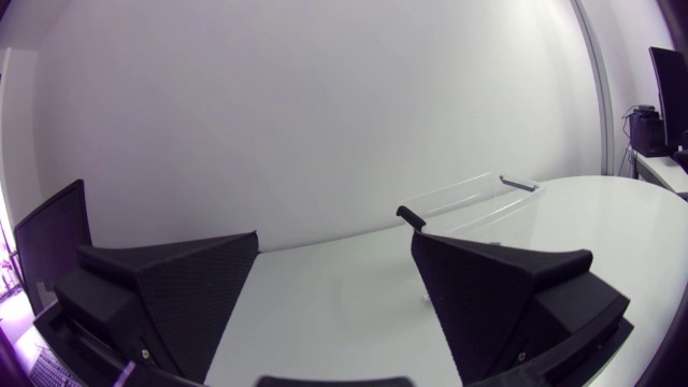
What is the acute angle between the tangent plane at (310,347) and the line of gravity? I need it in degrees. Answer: ~90 degrees.
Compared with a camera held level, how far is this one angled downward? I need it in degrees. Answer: ~15 degrees.
